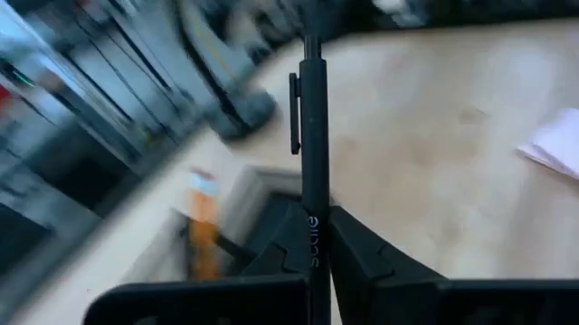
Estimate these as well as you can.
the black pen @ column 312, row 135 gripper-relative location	3 mm to the left, 31 mm up, 2 mm back
